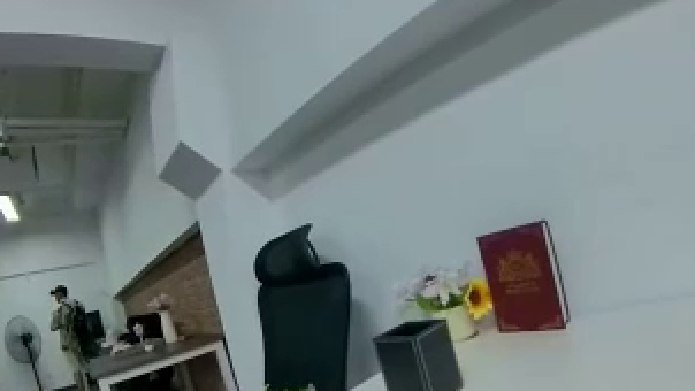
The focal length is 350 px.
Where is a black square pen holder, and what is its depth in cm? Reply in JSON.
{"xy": [417, 362], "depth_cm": 47.2}
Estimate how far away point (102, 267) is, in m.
4.743
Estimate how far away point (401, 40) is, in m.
0.776
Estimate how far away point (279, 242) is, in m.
1.162
